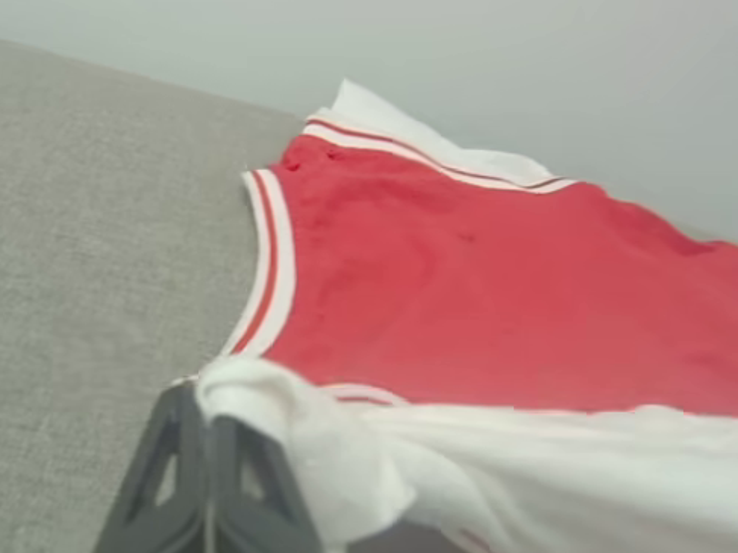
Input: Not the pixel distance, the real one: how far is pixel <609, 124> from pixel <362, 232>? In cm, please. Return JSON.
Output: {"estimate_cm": 39.5}
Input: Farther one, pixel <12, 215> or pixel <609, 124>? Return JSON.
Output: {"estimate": "pixel <609, 124>"}
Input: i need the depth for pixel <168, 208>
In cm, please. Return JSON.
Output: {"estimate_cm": 31.1}
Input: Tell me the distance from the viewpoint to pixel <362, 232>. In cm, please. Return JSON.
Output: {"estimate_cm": 34.6}
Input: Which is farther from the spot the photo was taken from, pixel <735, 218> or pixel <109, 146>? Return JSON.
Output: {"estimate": "pixel <735, 218>"}
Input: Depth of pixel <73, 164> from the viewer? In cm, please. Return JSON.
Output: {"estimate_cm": 31.7}
